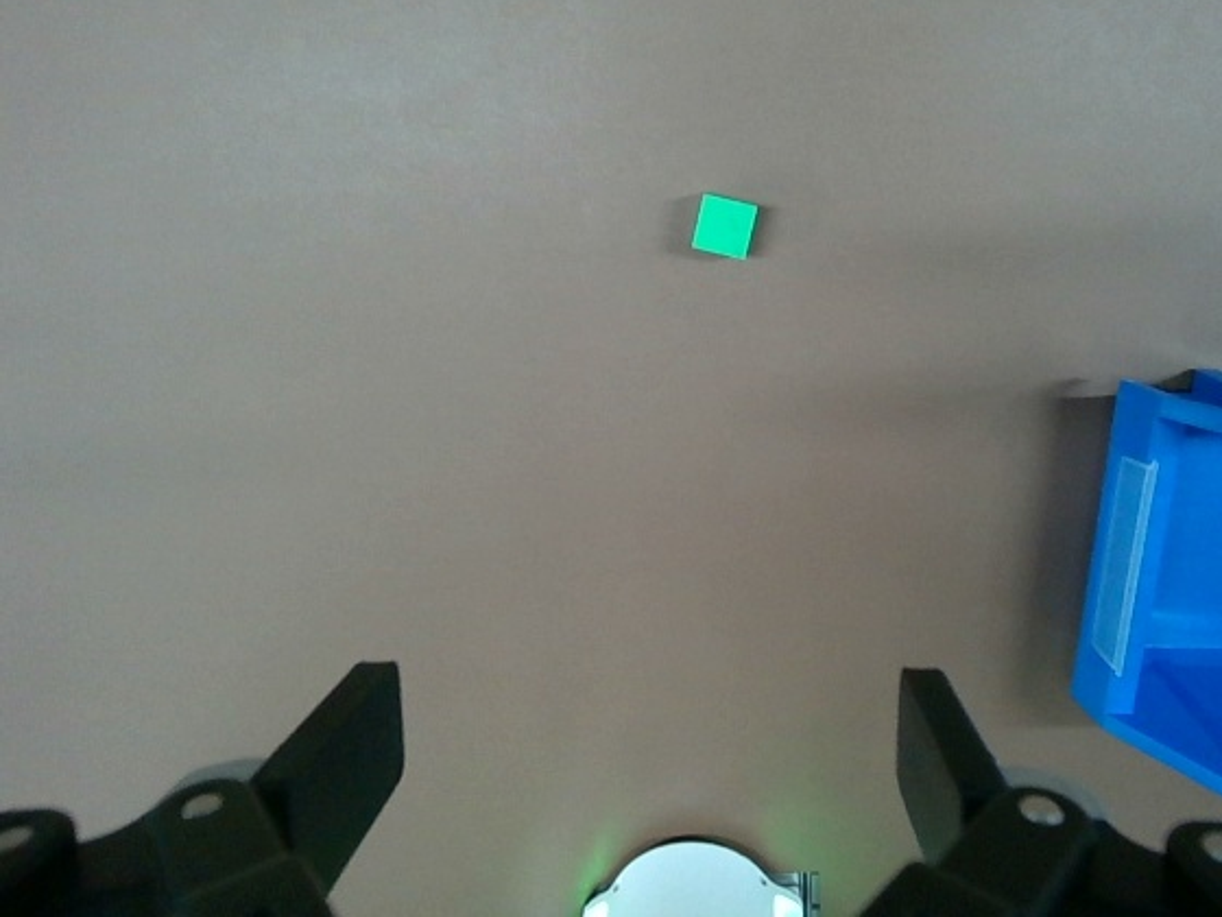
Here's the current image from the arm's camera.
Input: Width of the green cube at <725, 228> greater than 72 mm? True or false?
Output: False.
